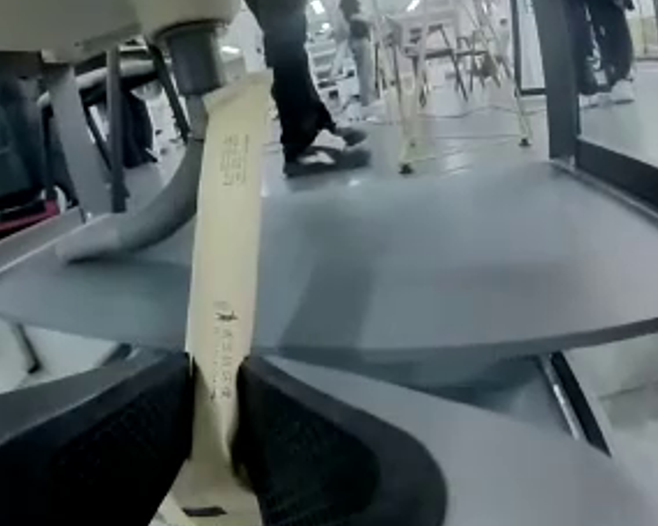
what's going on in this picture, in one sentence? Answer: a black two-jaw gripper holds a long flat beige item with small printed markings over a grey surface, with people's legs and some stands in the room behind.
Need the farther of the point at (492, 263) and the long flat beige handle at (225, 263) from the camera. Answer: the point at (492, 263)
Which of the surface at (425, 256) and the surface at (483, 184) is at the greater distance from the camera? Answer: the surface at (483, 184)
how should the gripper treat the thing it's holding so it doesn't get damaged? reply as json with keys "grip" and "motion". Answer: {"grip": "gentle, just firm enough that it doesn't slip", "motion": "slow and steady, without bending or twisting it"}
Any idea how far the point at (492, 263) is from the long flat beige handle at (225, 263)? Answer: 168 millimeters
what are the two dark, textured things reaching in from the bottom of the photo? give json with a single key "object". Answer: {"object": "gripper jaws"}
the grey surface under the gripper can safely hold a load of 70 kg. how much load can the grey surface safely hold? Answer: it can safely hold 70 kg.
